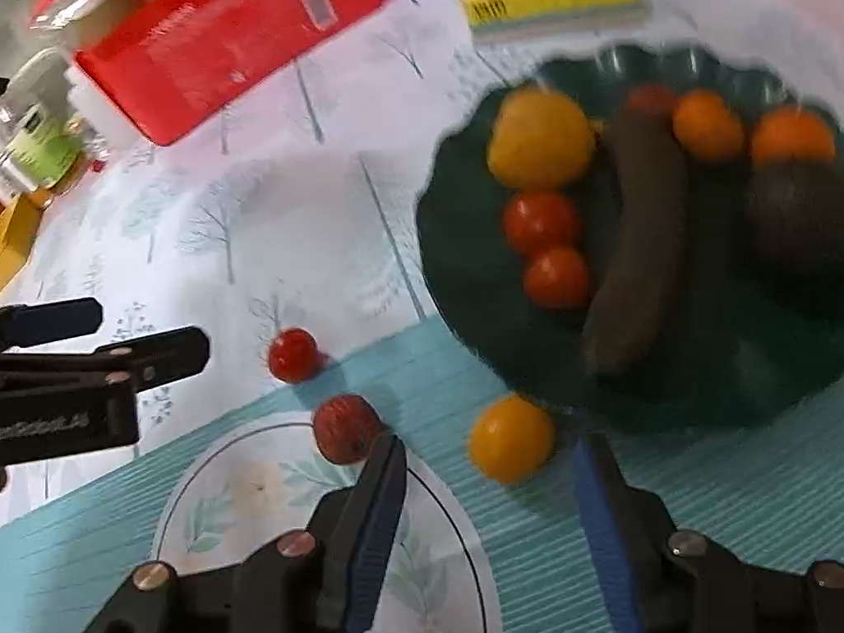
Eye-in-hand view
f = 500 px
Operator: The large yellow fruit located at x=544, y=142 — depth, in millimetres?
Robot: 221 millimetres
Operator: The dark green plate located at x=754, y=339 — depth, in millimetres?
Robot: 194 millimetres
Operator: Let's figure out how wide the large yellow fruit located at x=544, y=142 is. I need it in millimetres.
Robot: 49 millimetres
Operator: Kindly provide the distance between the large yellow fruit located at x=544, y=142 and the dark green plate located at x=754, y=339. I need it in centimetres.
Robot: 12.9 centimetres
